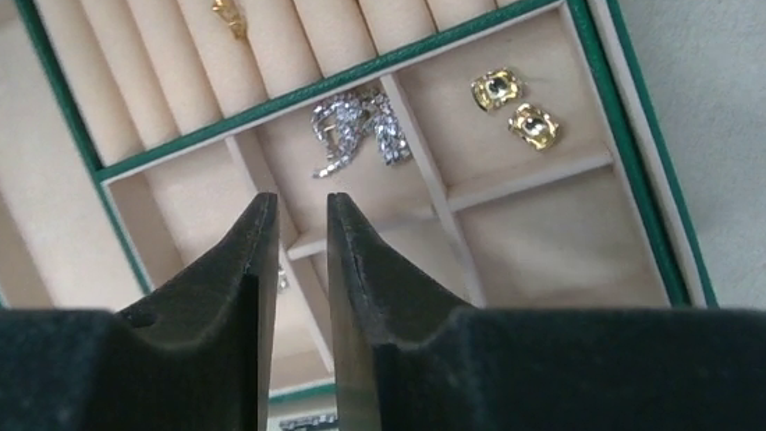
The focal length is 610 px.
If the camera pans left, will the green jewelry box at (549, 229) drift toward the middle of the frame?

no

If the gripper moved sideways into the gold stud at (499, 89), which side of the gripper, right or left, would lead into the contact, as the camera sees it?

right

